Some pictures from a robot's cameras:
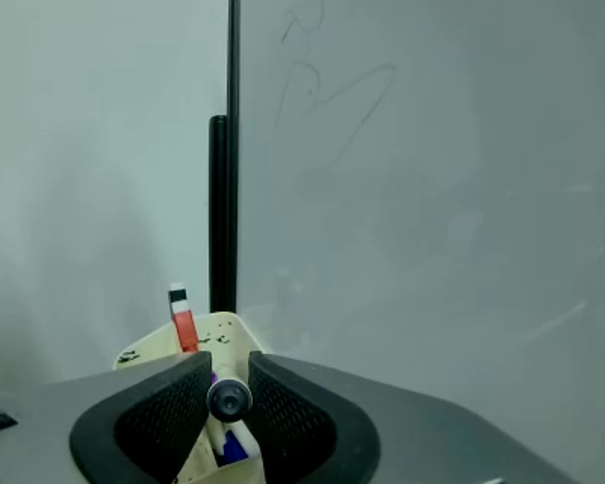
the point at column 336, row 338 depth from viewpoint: 9.1cm.
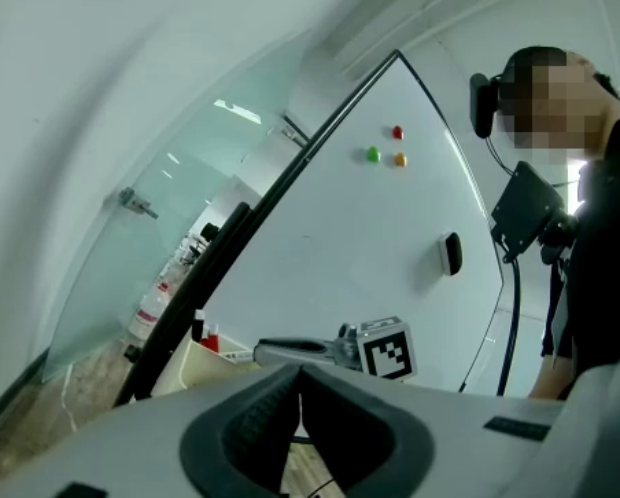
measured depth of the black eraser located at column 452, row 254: 46.5cm.
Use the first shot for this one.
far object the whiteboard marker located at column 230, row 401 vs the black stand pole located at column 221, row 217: The black stand pole.
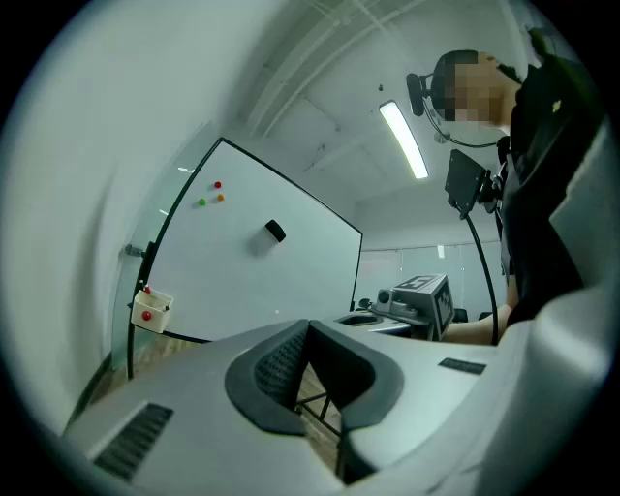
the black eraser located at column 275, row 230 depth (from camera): 64.9cm.
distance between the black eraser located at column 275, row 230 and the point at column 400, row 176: 300.5cm.
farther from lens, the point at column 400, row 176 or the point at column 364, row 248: The point at column 364, row 248.
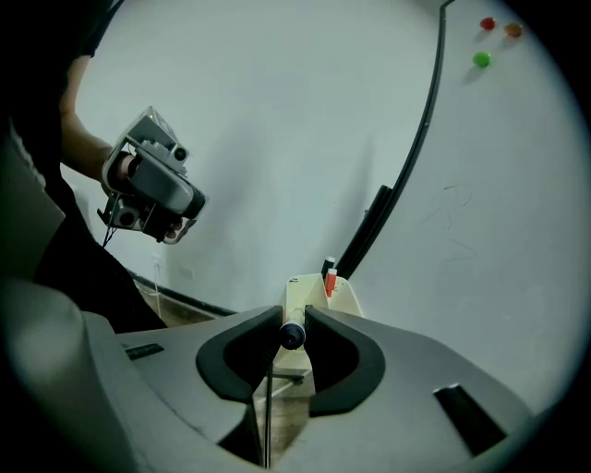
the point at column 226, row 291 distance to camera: 79.7cm.
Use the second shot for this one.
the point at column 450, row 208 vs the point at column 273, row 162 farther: The point at column 273, row 162.
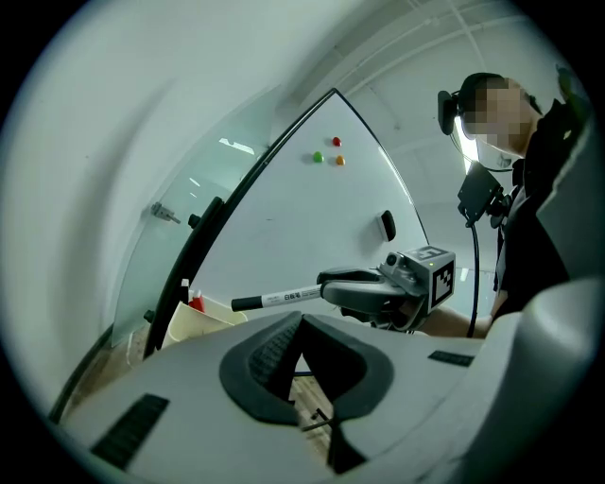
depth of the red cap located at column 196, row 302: 16.7cm.
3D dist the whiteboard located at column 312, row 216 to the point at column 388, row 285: 21.9cm.
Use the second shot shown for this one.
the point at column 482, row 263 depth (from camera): 64.7cm.
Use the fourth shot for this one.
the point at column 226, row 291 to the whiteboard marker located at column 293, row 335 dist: 87.7cm.
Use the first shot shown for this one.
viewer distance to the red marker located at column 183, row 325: 13.4cm.
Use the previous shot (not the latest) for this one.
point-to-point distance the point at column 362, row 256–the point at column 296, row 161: 47.1cm.
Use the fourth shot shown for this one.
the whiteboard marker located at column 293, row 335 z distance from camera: 9.2cm.
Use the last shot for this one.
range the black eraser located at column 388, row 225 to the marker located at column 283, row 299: 43.8cm.
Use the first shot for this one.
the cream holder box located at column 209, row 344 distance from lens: 17.7cm.
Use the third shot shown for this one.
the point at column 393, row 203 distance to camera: 301.2cm.
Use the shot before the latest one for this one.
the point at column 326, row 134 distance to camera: 48.7cm.
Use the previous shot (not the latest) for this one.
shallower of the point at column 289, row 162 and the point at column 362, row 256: The point at column 362, row 256.
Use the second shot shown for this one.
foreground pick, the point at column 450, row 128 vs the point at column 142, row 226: The point at column 450, row 128.
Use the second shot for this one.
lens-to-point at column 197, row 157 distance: 98.1cm.
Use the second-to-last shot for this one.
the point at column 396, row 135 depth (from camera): 48.6cm.
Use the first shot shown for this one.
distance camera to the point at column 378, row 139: 7.0cm.
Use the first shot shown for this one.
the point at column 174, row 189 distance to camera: 49.9cm.
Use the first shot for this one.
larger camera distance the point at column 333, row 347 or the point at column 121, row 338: The point at column 121, row 338.
